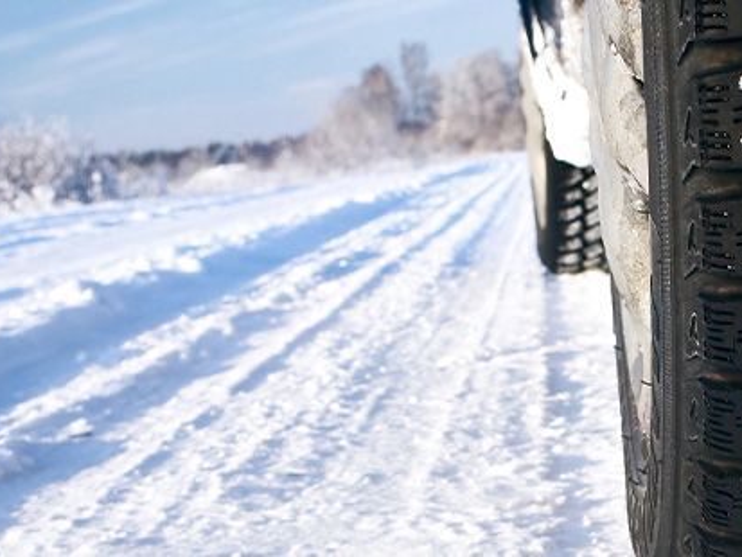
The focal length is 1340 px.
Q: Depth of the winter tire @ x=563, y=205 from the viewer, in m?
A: 3.530
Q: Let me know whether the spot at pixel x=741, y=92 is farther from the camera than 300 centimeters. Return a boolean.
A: False
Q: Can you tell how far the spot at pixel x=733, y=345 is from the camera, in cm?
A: 117.5
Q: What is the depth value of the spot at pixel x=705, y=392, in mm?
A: 1206
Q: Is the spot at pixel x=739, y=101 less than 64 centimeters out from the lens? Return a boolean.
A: False
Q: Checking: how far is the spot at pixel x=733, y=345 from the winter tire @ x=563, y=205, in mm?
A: 2371
